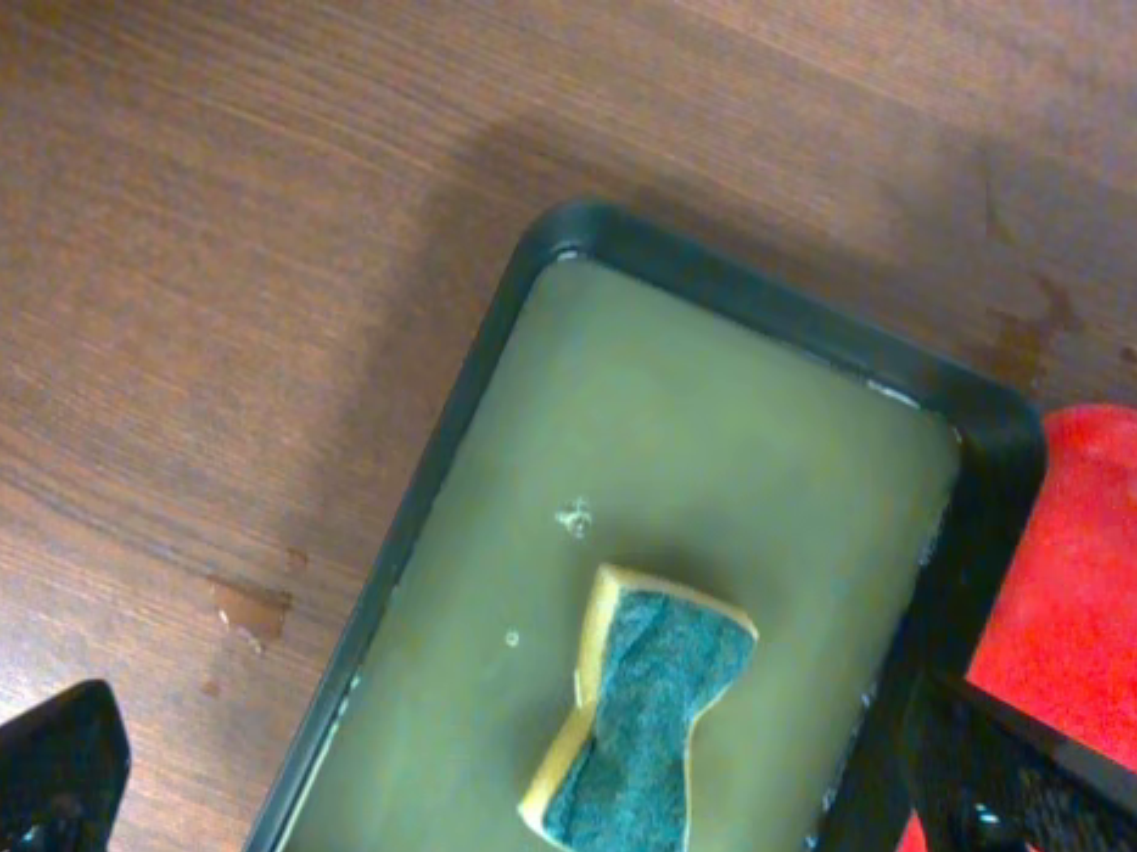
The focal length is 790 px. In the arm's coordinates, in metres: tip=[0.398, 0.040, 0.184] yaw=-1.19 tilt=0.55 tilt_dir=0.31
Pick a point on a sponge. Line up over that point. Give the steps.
Sponge: at (668, 646)
Where the gripper would land: (496, 581)
Offset right in the image ≈ 0.055 m
Offset up in the image ≈ -0.018 m
Image right, in the arm's axes = (cos(yaw), sin(yaw)) = (cos(-1.19), sin(-1.19)) = (0.372, -0.928)
Image up, in the arm's axes = (-sin(yaw), cos(yaw)) = (0.928, 0.372)
Move = offset right · image right + offset up · image up = 0.055 · (0.372, -0.928) + (-0.018) · (0.928, 0.372) = (0.004, -0.058) m
New position = tip + move = (0.398, 0.040) + (0.004, -0.058) = (0.402, -0.018) m
Distance to move = √(0.004² + (-0.058)²) = 0.058 m
Already lined up (within 0.02 m)? 0.058 ≥ 0.02, so no
